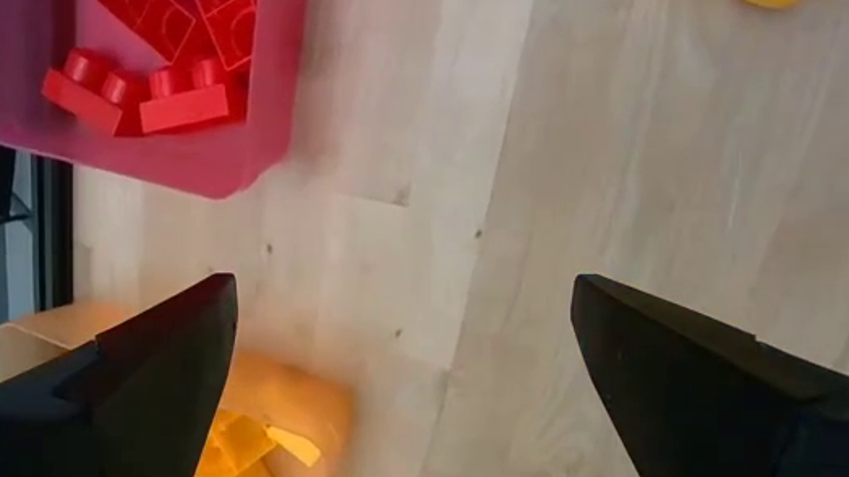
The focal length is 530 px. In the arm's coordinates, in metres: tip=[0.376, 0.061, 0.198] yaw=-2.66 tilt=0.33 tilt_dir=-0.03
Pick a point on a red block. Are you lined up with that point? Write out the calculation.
Red block: at (101, 93)
Going straight down, the gripper lands at: (478, 182)
Offset right in the image ≈ -0.234 m
Offset up in the image ≈ 0.053 m
Image right, in the arm's axes = (cos(yaw), sin(yaw)) = (cos(-2.66), sin(-2.66)) = (-0.886, -0.463)
Image up, in the arm's axes = (-sin(yaw), cos(yaw)) = (0.463, -0.886)
Move = offset right × image right + offset up × image up = -0.234 × (-0.886, -0.463) + 0.053 × (0.463, -0.886) = (0.232, 0.061) m
New position = tip + move = (0.376, 0.061) + (0.232, 0.061) = (0.608, 0.122) m
Length of the move = √(0.232² + 0.061²) = 0.240 m
Lined up (within 0.02 m)? 0.240 ≥ 0.02, so no
